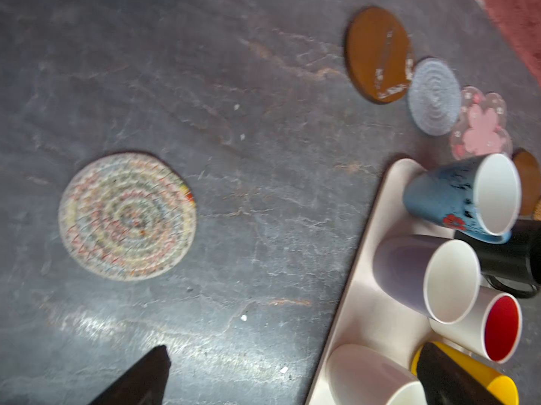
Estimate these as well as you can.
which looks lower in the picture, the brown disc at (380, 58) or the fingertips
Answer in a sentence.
In the picture, the fingertips appear lower than the brown disc at (380, 58).
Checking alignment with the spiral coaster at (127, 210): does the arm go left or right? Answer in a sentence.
The answer is left.
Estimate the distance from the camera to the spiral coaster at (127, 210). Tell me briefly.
Depth: 22.6 cm.
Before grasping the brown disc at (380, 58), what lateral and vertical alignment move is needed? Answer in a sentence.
Go 11.2 cm to the right and 10.8 cm up.
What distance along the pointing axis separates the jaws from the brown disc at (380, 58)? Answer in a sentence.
That'd be 31.1 cm.
